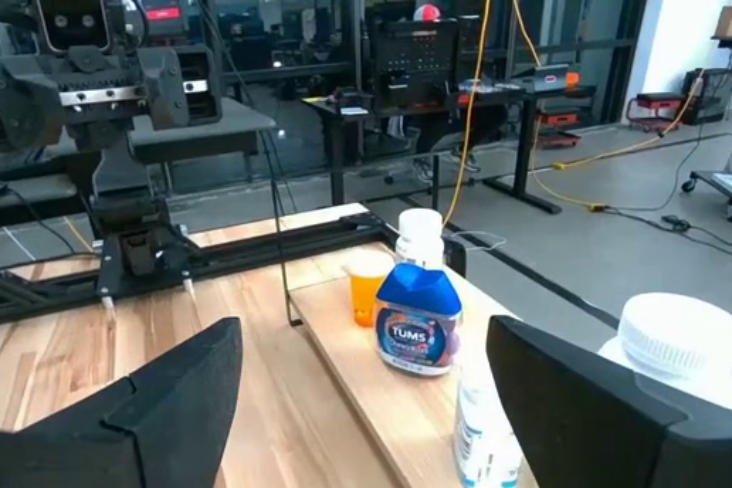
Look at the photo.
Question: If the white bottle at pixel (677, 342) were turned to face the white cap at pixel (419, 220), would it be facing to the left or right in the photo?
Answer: Left

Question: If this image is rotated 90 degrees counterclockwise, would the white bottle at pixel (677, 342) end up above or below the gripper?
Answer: Above

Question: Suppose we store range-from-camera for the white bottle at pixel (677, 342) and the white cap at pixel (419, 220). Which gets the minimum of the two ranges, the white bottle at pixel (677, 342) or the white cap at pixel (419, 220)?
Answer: The white bottle

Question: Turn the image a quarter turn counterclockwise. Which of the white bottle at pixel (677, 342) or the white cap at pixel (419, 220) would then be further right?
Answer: The white bottle

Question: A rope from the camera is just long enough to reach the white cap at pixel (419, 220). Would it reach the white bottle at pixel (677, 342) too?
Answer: Yes

